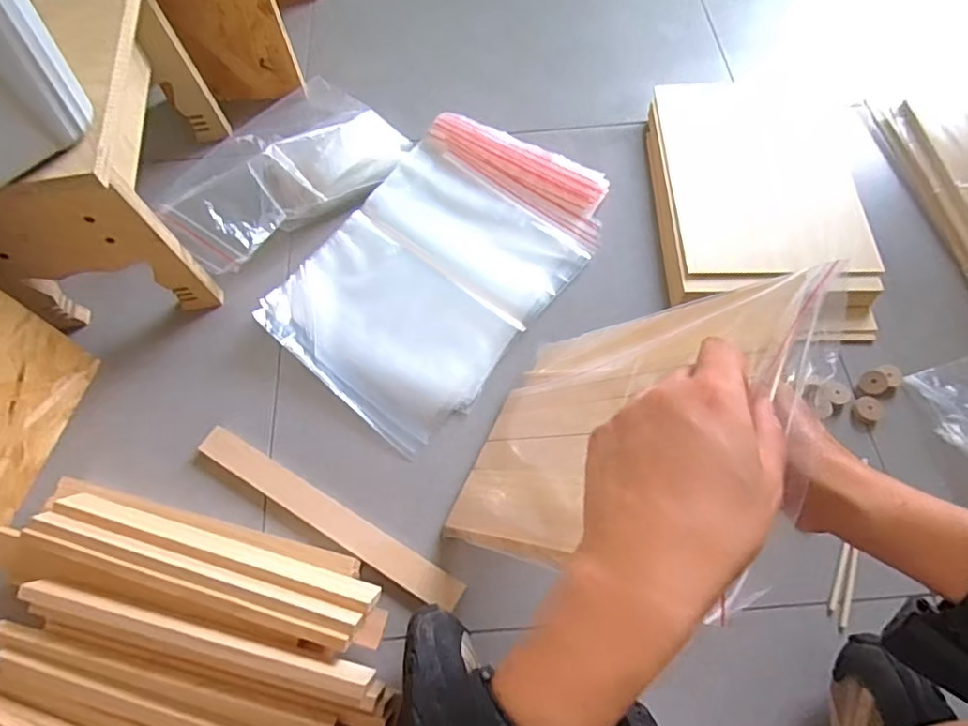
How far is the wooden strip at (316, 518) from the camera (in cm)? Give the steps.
Endpoints: (204, 437), (458, 602)
Physical size ≈ 29.1 cm
Apparent size = √((458 − 204)² + (602 − 437)²) = 303 px
Focal length ≈ 580 px
Distance = focal length × physical size ÷ apparent size = 580 × 29.1 ÷ 303 = 55.7 cm
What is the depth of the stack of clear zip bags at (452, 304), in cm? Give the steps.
Endpoints: (555, 154), (331, 393)
Physical size ≈ 37.9 cm
Apparent size = √((555 − 331)² + (393 − 154)²) = 328 px
Distance = focal length × physical size ÷ apparent size = 580 × 37.9 ÷ 328 = 67.0 cm
